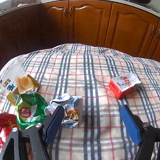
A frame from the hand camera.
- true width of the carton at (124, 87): 5.5 cm
